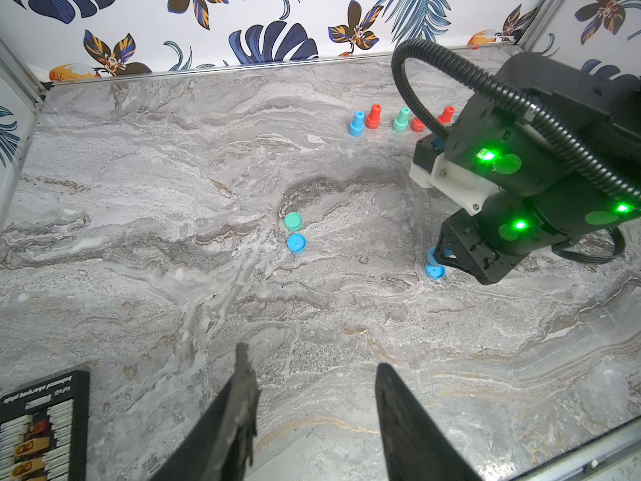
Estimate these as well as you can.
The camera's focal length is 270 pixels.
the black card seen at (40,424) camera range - 10.0 in
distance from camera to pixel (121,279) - 13.3 in
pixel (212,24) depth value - 20.6 in
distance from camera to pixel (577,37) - 26.4 in
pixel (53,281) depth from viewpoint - 13.0 in
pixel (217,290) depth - 13.5 in
